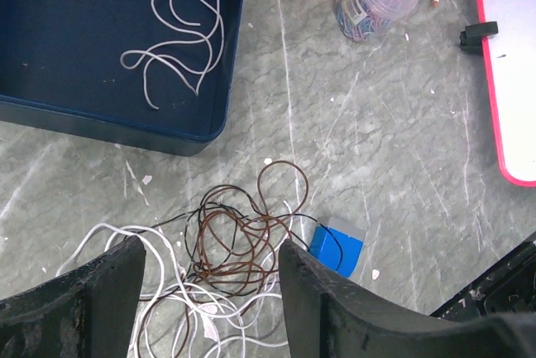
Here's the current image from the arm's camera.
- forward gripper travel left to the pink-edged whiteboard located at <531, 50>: 10.8 in
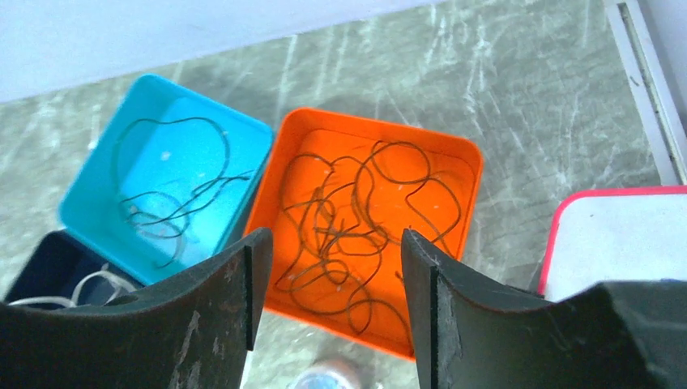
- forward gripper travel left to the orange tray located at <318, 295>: 2.5 in
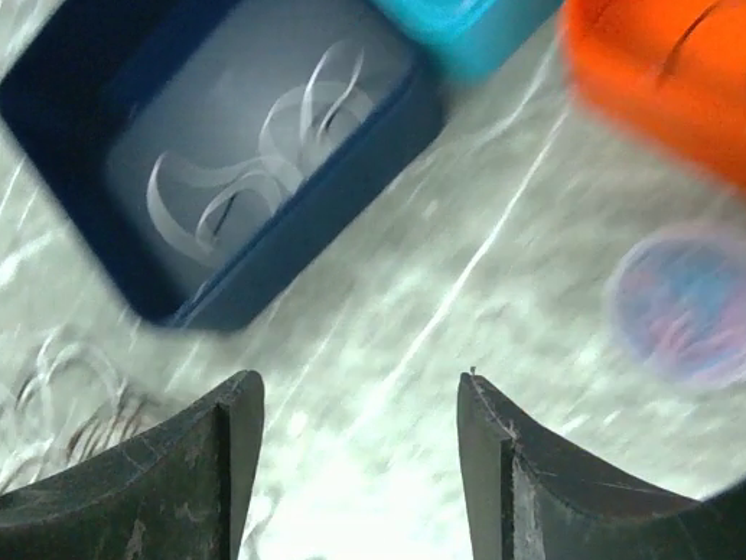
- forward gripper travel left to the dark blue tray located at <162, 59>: 10.8 in
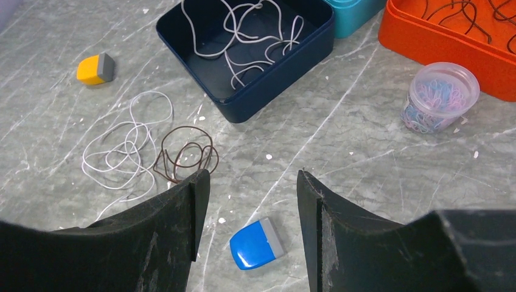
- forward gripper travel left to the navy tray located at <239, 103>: 6.1 in
